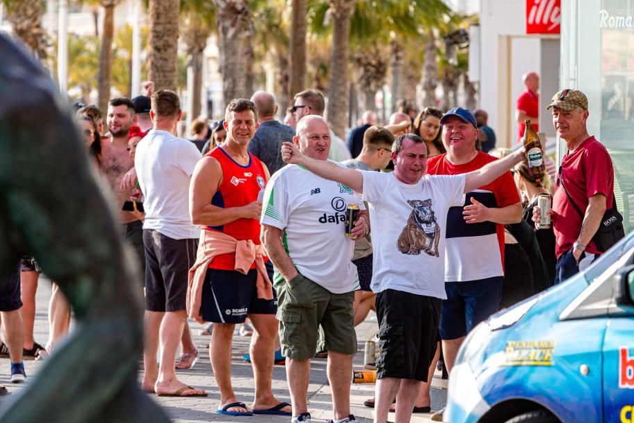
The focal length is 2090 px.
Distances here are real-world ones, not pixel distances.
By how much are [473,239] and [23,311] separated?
6.35 meters

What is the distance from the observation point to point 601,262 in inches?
360

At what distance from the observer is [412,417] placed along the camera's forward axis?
14.5 meters

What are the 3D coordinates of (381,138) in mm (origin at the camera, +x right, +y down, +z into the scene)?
(542, -621, 17672)

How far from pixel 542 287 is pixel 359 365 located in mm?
3607

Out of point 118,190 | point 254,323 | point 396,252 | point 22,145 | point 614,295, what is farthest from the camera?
point 118,190

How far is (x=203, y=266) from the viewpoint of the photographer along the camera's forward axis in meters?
15.0

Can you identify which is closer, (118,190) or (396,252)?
(396,252)

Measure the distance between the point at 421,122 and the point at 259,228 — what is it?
4621 millimetres

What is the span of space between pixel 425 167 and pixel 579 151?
4.68 ft

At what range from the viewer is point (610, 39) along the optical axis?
1674cm

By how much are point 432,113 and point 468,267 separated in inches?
228

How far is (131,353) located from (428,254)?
9.73 metres

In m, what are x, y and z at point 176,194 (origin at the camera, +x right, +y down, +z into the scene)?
(-1.09, -0.13, 16.23)

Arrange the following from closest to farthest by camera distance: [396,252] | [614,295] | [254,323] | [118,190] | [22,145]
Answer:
[22,145] < [614,295] < [396,252] < [254,323] < [118,190]

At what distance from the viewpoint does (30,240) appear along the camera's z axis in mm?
2989

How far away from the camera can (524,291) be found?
15.2 m

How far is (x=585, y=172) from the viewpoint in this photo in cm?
1394

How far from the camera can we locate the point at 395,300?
499 inches

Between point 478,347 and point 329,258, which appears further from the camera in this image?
point 329,258

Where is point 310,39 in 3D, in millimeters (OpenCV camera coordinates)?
(-232, -6066, 73806)

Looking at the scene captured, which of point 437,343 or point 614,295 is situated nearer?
point 614,295

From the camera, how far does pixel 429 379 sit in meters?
15.4
